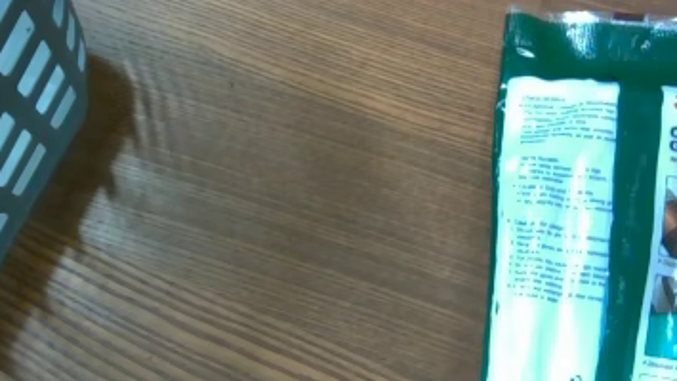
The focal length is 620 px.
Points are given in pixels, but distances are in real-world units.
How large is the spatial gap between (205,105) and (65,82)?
8.5cm

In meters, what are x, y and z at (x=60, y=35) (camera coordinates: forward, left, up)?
(0.246, 0.116, 0.065)

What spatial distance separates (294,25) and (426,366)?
196 millimetres

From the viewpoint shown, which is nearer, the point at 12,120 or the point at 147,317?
the point at 12,120

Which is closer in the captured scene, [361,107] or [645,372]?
[645,372]

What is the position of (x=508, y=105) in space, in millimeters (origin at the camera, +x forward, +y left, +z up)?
(342, -85, 43)

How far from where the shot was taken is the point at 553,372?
29.9cm

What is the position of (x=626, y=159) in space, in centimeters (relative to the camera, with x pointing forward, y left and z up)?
(32.7, -13.7, 1.5)

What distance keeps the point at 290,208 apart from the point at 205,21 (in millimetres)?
119

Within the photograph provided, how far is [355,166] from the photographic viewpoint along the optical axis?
336mm

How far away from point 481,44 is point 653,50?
83 mm

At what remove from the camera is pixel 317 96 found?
34.4cm

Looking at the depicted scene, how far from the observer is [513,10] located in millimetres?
365

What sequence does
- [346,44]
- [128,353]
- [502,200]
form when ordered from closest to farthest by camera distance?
[128,353], [502,200], [346,44]

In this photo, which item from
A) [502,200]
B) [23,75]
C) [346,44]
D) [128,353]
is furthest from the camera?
[346,44]

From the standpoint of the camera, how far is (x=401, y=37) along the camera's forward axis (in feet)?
1.169

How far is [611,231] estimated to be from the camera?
0.318 metres

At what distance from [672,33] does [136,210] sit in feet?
0.965

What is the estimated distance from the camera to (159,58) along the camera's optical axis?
342 mm

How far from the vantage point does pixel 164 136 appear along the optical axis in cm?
33.1

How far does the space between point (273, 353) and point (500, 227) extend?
128 mm

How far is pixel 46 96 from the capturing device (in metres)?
0.255

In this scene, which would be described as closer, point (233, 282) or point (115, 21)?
point (233, 282)
